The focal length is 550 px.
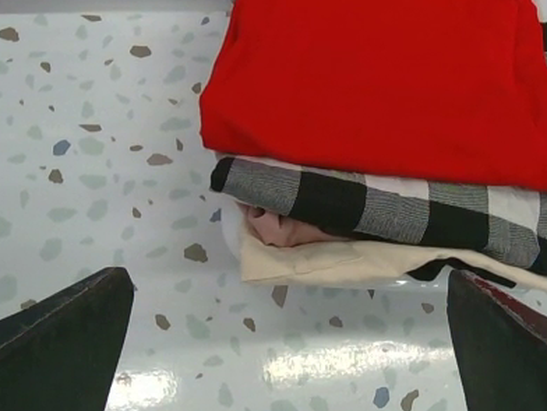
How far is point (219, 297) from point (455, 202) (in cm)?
20.0

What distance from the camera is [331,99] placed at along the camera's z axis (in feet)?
1.151

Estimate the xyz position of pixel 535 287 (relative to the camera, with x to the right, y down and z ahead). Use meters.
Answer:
(0.166, 0.052, 0.334)

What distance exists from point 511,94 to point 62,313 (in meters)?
0.341

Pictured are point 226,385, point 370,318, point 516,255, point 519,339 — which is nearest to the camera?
point 519,339

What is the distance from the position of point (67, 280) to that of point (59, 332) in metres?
0.338

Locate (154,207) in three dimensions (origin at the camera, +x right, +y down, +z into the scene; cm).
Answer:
(-9.7, 0.1, 45.3)

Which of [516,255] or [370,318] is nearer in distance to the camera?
[516,255]

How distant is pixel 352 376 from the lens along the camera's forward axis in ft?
1.365

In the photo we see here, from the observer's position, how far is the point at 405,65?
14.97 inches

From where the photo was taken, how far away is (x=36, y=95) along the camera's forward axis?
482 millimetres

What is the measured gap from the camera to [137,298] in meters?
0.425

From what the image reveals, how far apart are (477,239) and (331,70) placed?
0.488 ft

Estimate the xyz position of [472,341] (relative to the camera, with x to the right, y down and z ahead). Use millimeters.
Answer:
(46, 31, 123)

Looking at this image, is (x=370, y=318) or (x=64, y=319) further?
(x=370, y=318)

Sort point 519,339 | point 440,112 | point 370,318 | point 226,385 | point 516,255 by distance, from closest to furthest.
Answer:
point 519,339 → point 516,255 → point 440,112 → point 226,385 → point 370,318

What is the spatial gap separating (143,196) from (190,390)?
0.158m

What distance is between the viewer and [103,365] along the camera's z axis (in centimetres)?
13.2

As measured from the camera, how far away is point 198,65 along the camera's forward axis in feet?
1.679

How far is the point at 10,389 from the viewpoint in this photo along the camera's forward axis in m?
0.093

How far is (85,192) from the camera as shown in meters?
0.453

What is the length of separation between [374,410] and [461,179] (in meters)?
0.193
